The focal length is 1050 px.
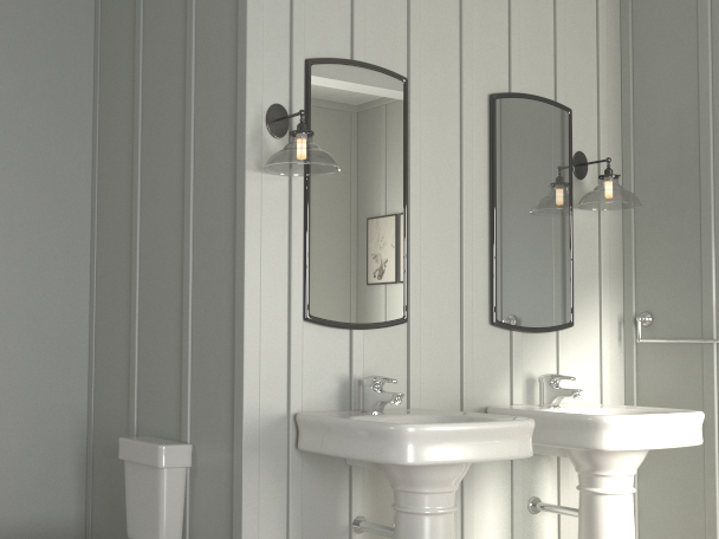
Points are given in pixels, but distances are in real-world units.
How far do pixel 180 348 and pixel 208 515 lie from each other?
568mm

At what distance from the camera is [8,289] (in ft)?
12.7

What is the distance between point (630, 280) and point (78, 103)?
2292mm

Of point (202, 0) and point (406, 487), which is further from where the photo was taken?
point (202, 0)

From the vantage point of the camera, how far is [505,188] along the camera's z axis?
384 centimetres

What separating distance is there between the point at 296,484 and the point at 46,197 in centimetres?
159

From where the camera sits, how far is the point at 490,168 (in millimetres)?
3828

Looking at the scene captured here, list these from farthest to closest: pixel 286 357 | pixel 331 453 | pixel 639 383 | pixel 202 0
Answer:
pixel 639 383 > pixel 202 0 > pixel 286 357 > pixel 331 453

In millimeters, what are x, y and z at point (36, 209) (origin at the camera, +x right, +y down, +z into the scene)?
(-1253, -232, 3964)

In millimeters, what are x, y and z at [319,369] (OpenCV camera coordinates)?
(-127, 317, 3316)

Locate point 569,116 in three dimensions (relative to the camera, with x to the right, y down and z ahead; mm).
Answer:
(792, -581, 4071)

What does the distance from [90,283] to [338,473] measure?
139 centimetres

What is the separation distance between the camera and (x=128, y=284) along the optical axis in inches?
150

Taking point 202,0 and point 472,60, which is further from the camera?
point 472,60

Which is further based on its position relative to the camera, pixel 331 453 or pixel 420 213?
pixel 420 213

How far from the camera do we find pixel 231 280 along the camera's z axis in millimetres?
3233

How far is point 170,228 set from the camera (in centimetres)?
357

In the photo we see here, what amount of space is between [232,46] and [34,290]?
4.35 feet

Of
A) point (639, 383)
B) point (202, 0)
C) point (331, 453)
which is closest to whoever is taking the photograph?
point (331, 453)

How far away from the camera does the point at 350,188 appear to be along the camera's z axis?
3.41 m

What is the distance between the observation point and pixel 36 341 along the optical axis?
155 inches

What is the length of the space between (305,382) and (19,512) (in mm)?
1380

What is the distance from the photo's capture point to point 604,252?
4.17m
